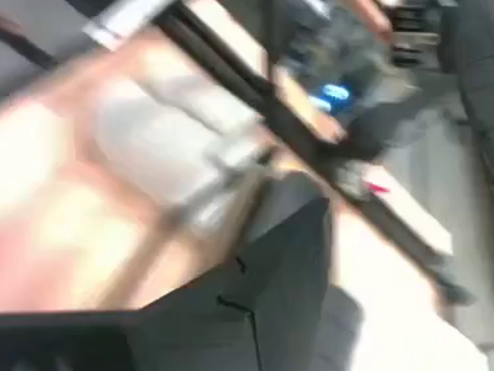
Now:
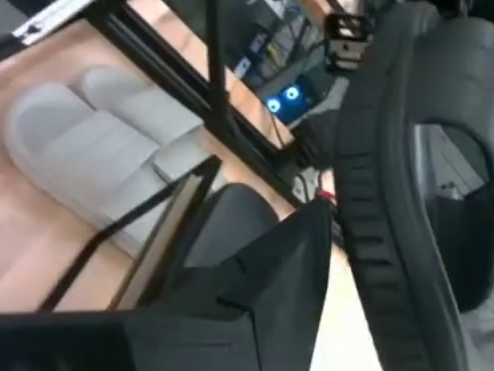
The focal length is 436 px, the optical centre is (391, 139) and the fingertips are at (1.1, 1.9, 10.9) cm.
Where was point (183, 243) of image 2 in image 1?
[254, 225]
